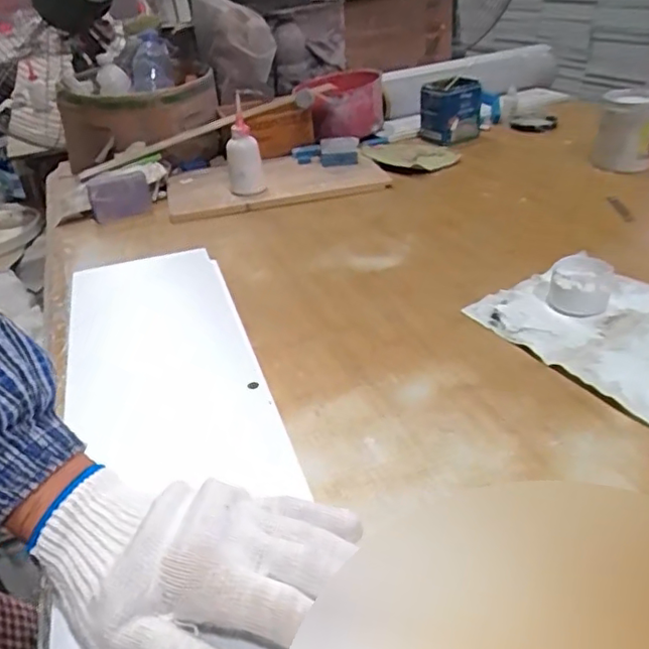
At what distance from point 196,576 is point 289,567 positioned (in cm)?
4.3

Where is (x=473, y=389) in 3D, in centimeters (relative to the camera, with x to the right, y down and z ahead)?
(14.6, 6.4, 59.2)

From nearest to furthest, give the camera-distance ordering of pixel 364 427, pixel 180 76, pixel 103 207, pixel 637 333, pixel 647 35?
pixel 364 427
pixel 637 333
pixel 103 207
pixel 180 76
pixel 647 35

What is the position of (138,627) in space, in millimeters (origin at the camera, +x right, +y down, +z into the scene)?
(-80, 130, 258)

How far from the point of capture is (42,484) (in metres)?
0.288

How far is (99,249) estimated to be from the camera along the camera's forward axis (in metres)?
0.992

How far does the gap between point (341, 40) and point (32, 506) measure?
60.81 inches

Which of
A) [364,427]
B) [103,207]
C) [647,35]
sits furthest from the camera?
[647,35]

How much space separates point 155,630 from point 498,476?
1.041ft

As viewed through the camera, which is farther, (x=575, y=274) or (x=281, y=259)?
(x=281, y=259)

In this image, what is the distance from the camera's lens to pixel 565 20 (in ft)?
6.223

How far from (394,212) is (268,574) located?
818 millimetres

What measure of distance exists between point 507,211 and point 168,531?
2.759 ft

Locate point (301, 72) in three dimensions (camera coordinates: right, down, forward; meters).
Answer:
(-0.057, -0.630, 1.503)

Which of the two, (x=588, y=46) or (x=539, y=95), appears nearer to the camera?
(x=539, y=95)

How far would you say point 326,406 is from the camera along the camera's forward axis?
1.916 ft

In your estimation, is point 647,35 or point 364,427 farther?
point 647,35

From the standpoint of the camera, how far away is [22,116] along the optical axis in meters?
2.353

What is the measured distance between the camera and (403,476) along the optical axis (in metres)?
0.500

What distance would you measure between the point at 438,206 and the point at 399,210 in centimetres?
6.6

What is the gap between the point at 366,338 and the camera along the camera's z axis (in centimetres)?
68.8

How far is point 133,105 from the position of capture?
47.42 inches

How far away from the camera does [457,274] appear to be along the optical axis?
2.596 ft
